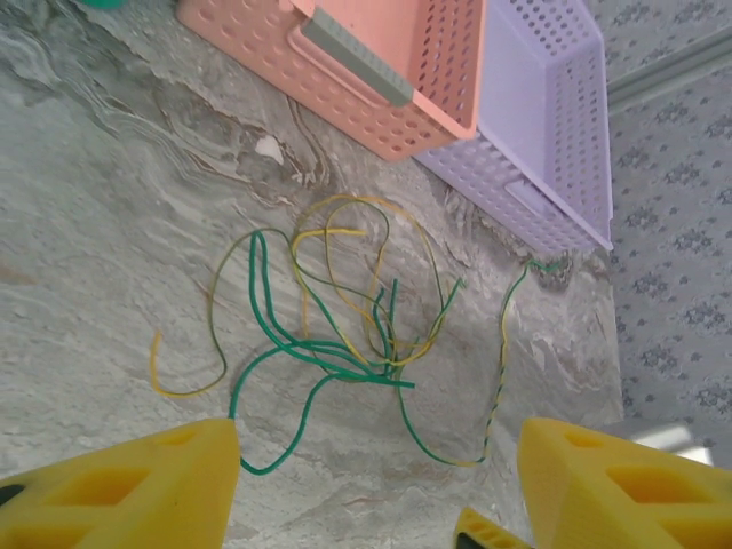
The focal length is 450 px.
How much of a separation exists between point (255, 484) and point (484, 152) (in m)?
0.30

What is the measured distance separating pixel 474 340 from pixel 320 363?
178mm

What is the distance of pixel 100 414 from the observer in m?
0.21

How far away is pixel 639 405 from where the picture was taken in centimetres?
67.0

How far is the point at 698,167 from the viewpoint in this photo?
27.41 inches

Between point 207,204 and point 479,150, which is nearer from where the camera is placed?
point 207,204

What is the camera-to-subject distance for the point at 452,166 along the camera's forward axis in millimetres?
405

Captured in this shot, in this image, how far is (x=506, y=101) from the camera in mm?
548

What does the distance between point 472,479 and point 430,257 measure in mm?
196

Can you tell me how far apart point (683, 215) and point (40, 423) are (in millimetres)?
821

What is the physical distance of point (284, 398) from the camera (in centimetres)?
28.2

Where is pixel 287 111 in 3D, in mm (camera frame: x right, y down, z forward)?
(-61, -119, 325)

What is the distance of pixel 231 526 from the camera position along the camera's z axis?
0.805 ft

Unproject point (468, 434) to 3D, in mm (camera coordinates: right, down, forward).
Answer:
(85, 140, 393)

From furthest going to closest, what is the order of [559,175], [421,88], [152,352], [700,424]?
[700,424], [559,175], [421,88], [152,352]

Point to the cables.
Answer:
[378,343]

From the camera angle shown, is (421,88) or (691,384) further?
(691,384)

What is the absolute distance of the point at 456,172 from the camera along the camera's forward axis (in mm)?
414
